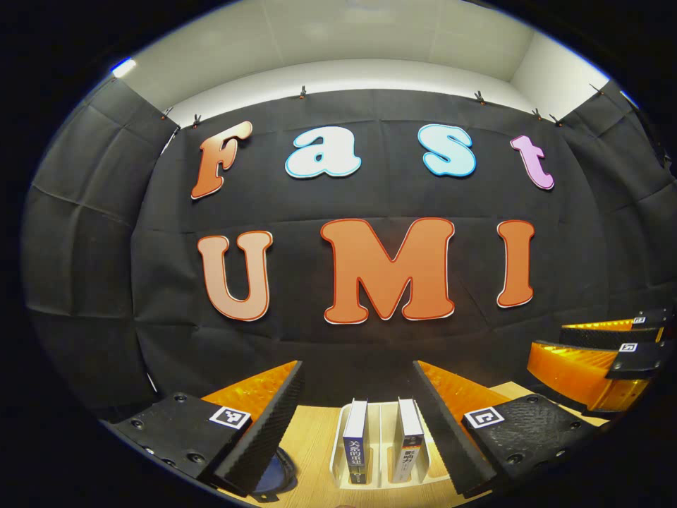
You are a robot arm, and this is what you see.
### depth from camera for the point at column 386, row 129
61.7 cm

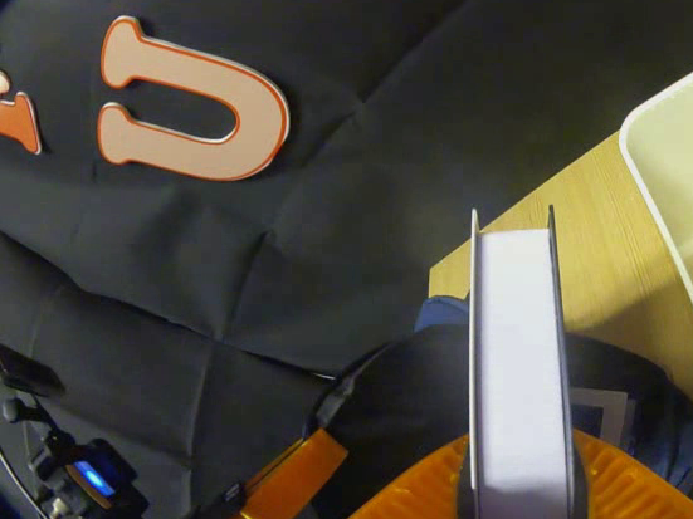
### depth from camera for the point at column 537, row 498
9.1 cm

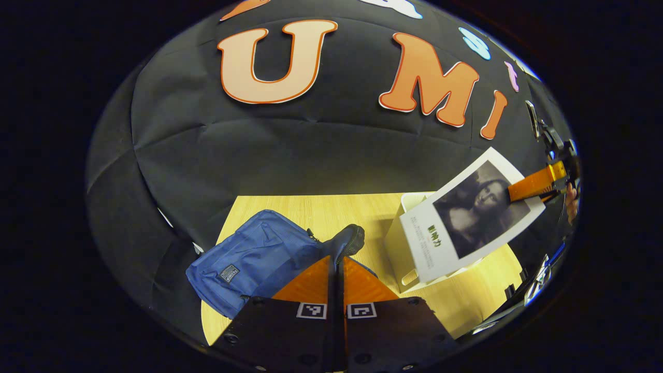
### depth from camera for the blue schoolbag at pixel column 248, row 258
29.7 cm

